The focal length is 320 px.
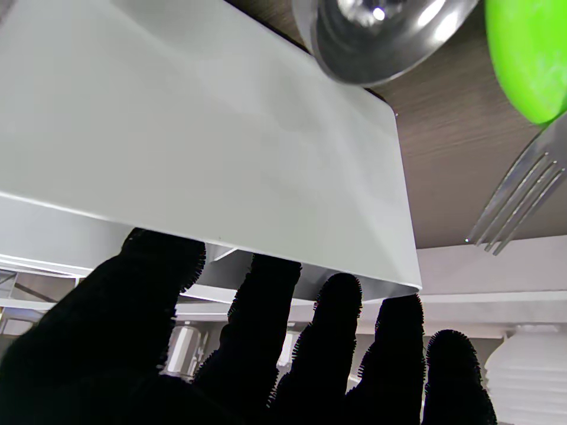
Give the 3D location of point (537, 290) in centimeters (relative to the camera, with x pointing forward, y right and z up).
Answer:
(30.4, 24.8, -7.6)

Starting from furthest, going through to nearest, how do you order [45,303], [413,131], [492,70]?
[45,303] → [413,131] → [492,70]

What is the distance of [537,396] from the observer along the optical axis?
262 millimetres

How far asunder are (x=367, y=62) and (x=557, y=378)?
341 mm

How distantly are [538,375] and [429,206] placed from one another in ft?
0.580

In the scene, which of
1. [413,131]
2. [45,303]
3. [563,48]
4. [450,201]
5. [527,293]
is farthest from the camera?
[45,303]

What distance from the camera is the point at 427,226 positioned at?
321 millimetres

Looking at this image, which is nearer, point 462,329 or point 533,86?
point 533,86

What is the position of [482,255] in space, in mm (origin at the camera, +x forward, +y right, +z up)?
(348, 219, -48)

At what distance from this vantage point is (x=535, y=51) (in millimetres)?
74

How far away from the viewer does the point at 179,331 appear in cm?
54.8

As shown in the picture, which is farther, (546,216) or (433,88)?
(546,216)

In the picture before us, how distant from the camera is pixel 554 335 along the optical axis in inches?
10.95

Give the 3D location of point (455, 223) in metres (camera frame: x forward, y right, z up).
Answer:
(0.305, 0.165, -0.011)

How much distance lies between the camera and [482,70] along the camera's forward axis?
0.142 m

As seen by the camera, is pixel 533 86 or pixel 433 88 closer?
pixel 533 86

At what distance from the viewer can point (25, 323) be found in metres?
0.815

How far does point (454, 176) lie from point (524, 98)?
15.3cm

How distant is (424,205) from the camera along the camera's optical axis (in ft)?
0.899

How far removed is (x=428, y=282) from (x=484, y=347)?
0.085 meters

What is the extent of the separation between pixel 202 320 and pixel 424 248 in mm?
367

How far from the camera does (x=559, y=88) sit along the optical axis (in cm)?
8.4

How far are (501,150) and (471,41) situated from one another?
93mm
